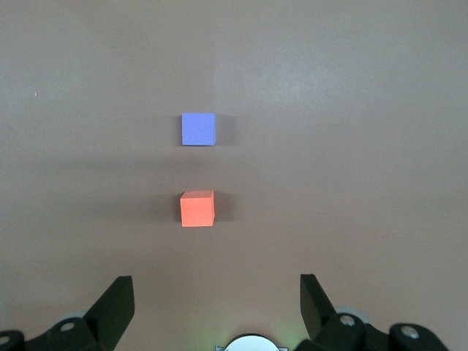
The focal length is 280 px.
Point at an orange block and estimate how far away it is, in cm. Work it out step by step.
Position in the image: (197, 208)
Edges: (181, 209), (214, 208)
Span in the image = sqrt((214 - 181)**2 + (209 - 208)**2) = 33 px
Physical span ~ 6.8 cm
Depth = focal length * physical span / span in the image = 280 * 6.8 / 33 = 57.7 cm
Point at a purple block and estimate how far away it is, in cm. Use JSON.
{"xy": [199, 129], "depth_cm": 53.3}
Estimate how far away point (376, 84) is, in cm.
56.9
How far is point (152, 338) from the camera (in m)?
0.70
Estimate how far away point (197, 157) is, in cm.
60.5
